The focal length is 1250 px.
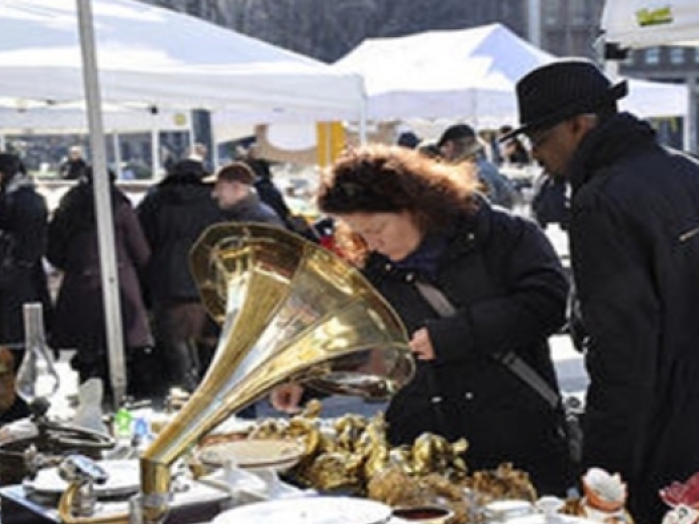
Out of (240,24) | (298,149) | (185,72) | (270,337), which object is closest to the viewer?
(270,337)

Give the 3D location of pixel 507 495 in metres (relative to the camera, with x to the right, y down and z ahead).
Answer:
(0.25, 0.37, 1.97)

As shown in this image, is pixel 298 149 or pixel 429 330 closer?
pixel 429 330

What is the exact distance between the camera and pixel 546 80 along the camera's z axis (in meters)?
2.36

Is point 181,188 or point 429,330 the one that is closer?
point 429,330

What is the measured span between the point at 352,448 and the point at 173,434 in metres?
0.66

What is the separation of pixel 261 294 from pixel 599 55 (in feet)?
10.3

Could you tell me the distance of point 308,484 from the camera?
7.34ft

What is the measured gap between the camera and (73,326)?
6025 mm

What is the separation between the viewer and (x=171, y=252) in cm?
635

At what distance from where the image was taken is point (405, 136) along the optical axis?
10.1 m

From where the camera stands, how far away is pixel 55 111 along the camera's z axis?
32.0 ft

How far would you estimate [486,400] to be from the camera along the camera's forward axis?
2.64m

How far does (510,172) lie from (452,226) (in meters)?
20.6

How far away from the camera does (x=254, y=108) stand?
17.6 feet

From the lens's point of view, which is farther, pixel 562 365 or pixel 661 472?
pixel 562 365

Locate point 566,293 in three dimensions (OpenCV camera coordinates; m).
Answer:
(0.46, 0.07, 2.67)

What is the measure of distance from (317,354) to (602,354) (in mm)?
620

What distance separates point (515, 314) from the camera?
2603mm

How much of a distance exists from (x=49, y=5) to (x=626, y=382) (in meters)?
3.69

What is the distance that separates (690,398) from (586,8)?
49916 millimetres

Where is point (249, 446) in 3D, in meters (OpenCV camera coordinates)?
(-0.19, 0.35, 2.35)

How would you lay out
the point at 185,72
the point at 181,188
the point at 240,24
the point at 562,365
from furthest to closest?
the point at 240,24 → the point at 562,365 → the point at 181,188 → the point at 185,72
